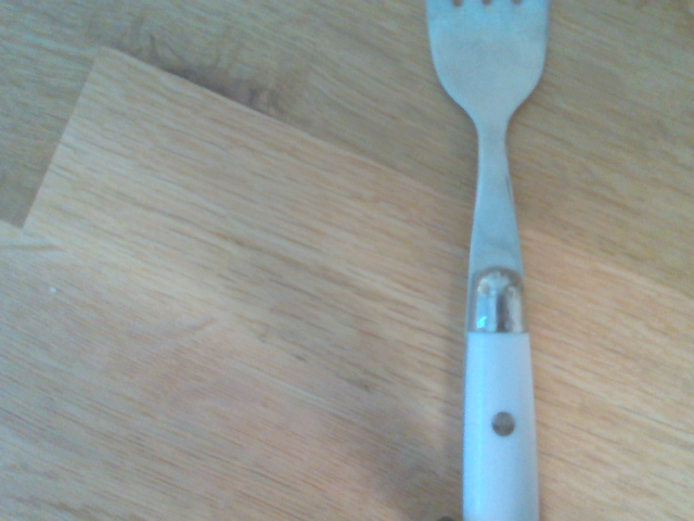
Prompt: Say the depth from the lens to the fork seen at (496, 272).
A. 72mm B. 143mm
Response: B.

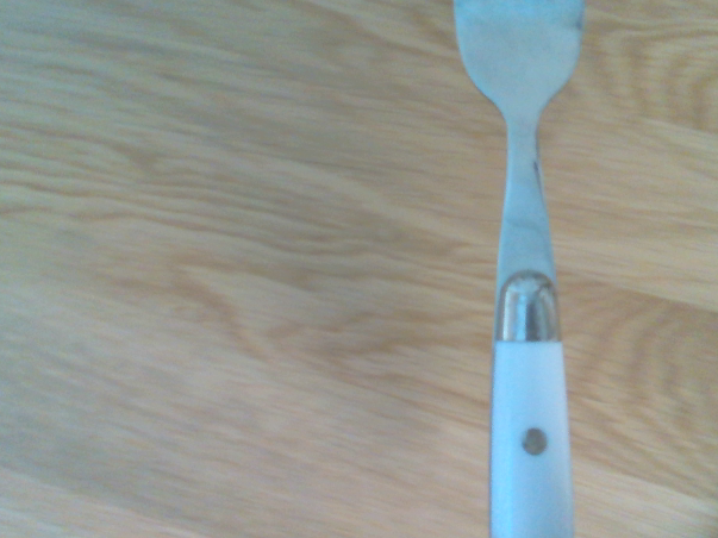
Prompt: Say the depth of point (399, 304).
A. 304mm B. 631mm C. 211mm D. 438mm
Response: C.

